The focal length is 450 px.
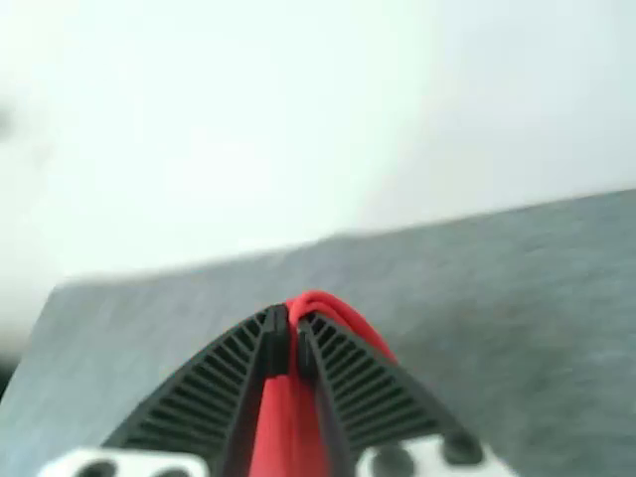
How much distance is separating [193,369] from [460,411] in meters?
0.312

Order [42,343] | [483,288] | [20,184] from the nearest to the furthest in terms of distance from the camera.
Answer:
[483,288], [20,184], [42,343]

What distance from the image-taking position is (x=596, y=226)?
0.427 m

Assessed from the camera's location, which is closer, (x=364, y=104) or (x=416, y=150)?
(x=364, y=104)

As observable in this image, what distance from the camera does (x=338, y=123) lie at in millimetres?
404

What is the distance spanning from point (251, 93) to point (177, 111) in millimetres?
70

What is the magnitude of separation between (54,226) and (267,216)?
0.240 meters

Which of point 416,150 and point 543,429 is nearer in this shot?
point 543,429

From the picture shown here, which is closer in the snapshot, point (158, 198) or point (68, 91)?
point (68, 91)

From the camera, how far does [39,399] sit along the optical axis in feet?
1.570

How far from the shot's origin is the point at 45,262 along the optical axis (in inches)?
21.72

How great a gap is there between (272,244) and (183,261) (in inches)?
4.51

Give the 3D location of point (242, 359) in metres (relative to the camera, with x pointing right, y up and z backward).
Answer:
(-0.018, -0.029, -0.110)

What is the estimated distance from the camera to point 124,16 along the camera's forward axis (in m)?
0.335

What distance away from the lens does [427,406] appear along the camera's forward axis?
8.9cm

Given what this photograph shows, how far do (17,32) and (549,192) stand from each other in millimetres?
493

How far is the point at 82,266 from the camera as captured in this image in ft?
1.827

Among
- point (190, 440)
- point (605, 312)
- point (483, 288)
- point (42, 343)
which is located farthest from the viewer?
point (42, 343)

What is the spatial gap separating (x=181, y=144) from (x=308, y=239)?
17.6 centimetres

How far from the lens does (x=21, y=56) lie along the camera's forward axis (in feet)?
1.169

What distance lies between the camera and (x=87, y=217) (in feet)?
1.617

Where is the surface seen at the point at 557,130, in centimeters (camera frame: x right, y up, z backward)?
(21.9, 9.9, -40.8)

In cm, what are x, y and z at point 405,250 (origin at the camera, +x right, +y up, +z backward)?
(9.4, -1.2, -47.0)
